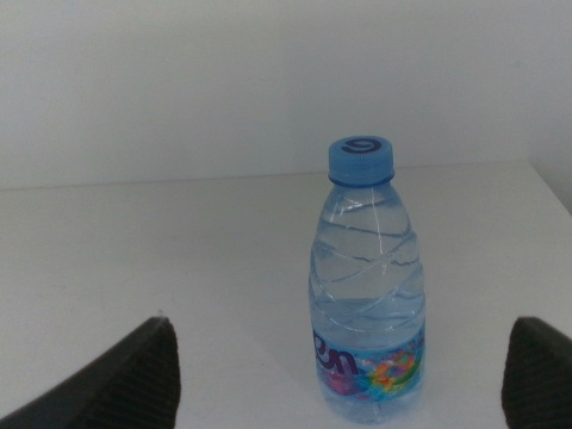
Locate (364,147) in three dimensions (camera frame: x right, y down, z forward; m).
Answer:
(0.037, -0.032, 0.252)

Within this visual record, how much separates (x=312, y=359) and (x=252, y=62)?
0.352 m

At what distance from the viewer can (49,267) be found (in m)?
0.504

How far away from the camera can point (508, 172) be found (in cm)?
60.5

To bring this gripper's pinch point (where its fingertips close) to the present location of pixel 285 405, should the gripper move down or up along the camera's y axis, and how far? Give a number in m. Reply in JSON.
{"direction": "down", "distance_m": 0.087}

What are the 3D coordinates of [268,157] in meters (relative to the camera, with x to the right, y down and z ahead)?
(-0.021, -0.068, 0.649)

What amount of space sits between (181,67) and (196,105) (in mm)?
45

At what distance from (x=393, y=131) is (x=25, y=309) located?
41.4 cm

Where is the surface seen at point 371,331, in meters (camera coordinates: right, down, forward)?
(0.044, 0.061, 0.277)

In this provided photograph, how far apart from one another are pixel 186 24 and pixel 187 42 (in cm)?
1.8

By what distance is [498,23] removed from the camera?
0.550 metres

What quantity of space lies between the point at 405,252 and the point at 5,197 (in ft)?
1.839

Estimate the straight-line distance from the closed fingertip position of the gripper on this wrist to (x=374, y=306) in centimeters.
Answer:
15.7

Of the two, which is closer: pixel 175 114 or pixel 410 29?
pixel 410 29

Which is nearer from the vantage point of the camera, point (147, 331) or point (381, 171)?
point (147, 331)

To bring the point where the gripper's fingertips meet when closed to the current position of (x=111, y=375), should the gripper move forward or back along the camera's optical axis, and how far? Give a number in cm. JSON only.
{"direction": "back", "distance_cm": 2.8}

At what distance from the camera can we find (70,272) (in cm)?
49.4

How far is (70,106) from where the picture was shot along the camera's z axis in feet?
2.090

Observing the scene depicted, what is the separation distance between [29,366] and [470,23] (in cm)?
50.6

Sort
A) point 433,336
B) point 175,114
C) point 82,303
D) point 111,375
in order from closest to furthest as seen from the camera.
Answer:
point 111,375 → point 433,336 → point 82,303 → point 175,114

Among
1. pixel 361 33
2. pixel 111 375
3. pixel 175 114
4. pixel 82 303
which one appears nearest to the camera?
pixel 111 375

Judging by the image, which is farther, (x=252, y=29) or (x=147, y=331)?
(x=252, y=29)

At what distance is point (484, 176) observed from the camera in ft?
1.958

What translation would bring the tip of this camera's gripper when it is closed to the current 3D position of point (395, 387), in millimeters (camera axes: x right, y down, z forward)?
(47, 63, 174)

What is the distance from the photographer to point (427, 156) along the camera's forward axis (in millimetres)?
633

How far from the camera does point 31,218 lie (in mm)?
603

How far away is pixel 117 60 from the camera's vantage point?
1.986 feet
